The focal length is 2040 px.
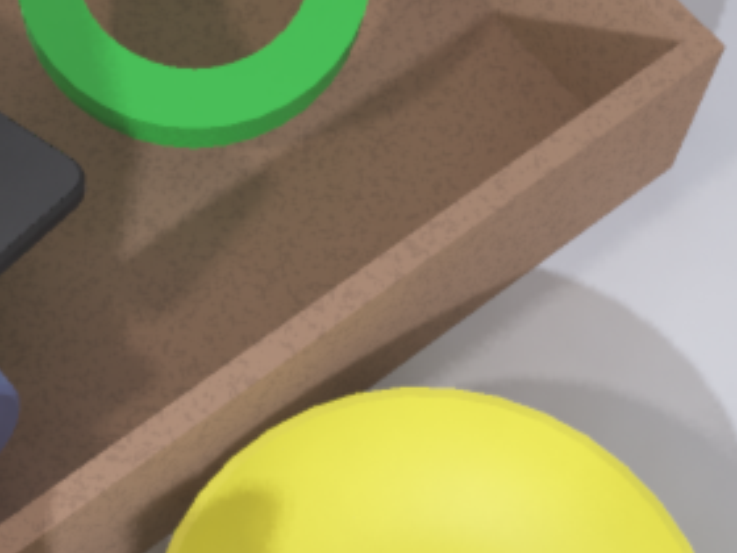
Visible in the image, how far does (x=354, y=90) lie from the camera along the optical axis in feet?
2.274

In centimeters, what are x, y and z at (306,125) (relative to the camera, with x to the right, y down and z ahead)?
(-2.1, -5.1, 68.6)

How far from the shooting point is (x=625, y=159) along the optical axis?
0.647 metres

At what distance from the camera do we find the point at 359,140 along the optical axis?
68.5cm

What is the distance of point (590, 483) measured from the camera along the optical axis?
60.3 centimetres

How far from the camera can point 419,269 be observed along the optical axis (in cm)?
58.9

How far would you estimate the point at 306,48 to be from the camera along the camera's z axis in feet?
2.093

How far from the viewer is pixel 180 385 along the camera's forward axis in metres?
0.640

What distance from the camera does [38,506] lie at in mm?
543

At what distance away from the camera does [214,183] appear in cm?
67.3
